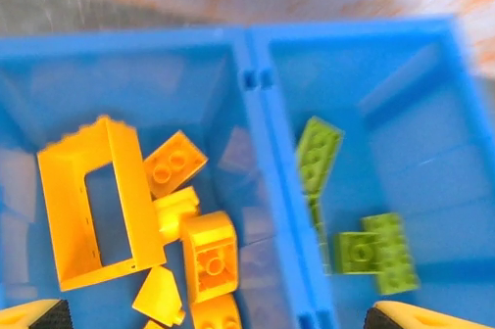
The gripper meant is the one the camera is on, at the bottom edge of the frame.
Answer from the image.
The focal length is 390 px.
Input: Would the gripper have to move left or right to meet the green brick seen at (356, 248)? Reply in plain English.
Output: In this image, the green brick seen at (356, 248) sits on the gripper's right.
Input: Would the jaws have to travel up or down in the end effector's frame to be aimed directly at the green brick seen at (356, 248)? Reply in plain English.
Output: To aim directly at the green brick seen at (356, 248), the end effector must shift, in its own frame, down.
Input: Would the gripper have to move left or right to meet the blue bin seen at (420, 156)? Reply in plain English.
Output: In this image, the blue bin seen at (420, 156) sits on the gripper's right.
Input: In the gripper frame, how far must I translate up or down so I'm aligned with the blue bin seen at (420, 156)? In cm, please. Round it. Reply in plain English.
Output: The gripper's vertical error to the blue bin seen at (420, 156), expressed in its own frame, is 4cm down.
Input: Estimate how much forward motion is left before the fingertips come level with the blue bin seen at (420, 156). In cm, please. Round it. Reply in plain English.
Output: Ignoring sideways offset, the blue bin seen at (420, 156) is ahead of the fingertips along the gripper's axis by 21cm.
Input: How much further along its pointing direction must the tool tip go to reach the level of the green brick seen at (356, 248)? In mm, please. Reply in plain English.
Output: Measured along the approach axis, the fingertips are short of the green brick seen at (356, 248) by 179mm.
